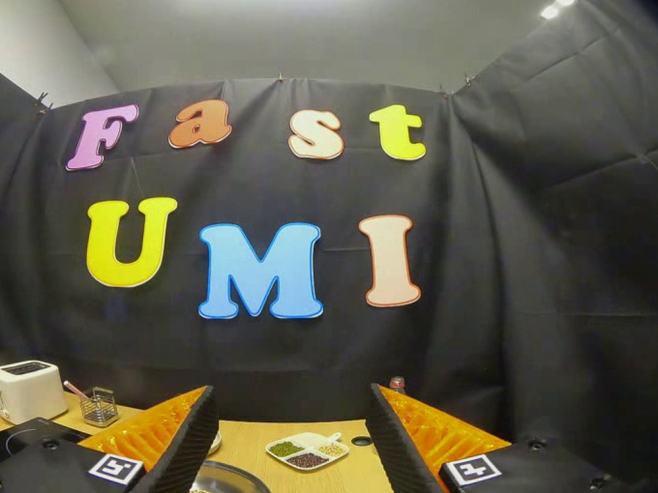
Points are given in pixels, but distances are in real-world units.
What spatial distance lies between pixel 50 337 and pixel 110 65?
2.574 meters

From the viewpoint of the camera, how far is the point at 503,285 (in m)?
0.813

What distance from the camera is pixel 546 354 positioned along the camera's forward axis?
2.015 ft

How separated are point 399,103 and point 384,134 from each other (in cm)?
23.6

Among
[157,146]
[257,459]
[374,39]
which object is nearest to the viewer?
[257,459]

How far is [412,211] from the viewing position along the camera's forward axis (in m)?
0.995

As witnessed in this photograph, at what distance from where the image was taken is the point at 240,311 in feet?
2.771

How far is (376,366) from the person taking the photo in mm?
850

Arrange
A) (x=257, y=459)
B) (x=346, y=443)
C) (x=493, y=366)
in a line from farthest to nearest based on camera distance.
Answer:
1. (x=493, y=366)
2. (x=346, y=443)
3. (x=257, y=459)

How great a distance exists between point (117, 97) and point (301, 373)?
1491 millimetres

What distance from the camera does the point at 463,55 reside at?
75.35 inches

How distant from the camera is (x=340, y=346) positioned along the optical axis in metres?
0.854

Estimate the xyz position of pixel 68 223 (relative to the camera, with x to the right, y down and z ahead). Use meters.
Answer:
(-0.901, -0.106, 0.801)

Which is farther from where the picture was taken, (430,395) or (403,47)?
(403,47)

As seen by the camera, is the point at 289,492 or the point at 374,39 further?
the point at 374,39

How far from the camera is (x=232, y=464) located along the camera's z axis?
1.603 ft

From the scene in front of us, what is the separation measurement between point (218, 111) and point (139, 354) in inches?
40.02

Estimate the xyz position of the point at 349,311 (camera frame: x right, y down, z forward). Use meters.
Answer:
(0.063, 0.214, 0.883)

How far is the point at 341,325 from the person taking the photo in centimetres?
87.1

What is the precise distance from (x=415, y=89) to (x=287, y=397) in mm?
1467

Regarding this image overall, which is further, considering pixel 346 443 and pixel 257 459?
pixel 346 443

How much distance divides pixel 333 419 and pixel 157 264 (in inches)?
29.77

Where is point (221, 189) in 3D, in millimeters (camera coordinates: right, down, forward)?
(-340, -209, 935)
